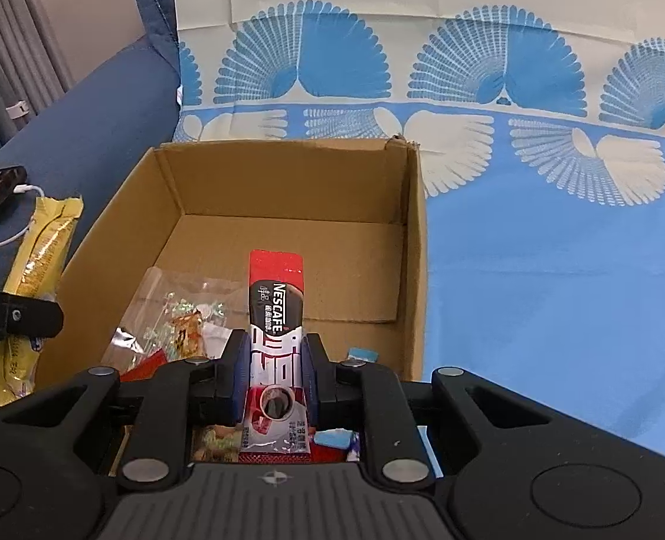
**Question:** Is the surface at (144, 146) or the surface at (610, 262) the nearer one?
**Answer:** the surface at (610, 262)

**Question:** Need depth of the surface at (484, 7) from the camera. Use mm.
**Answer:** 519 millimetres

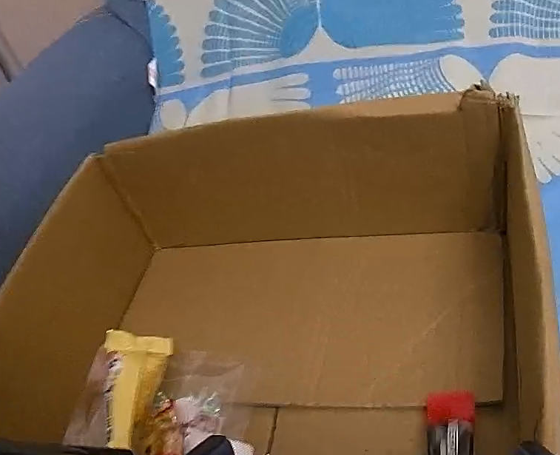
**Question:** Is the surface at (86, 7) or the surface at (291, 211) the nearer one?
**Answer:** the surface at (291, 211)

**Question:** Need depth of the surface at (139, 190) from the camera. Use mm.
**Answer:** 403 millimetres

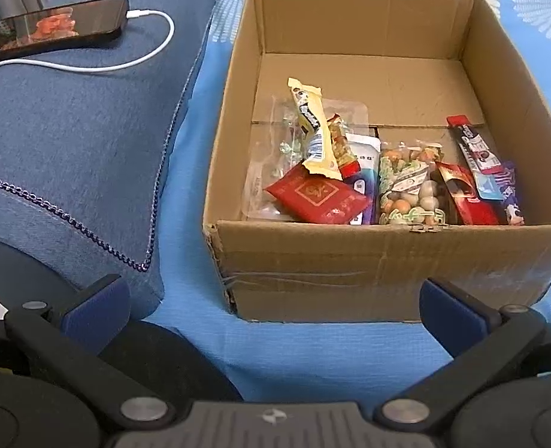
**Question:** Is the surface at (200, 8) or the surface at (176, 329) the nearer one?
**Answer:** the surface at (176, 329)

**Question:** Need depth of the surface at (226, 137) from the camera. Use mm.
**Answer:** 347 millimetres

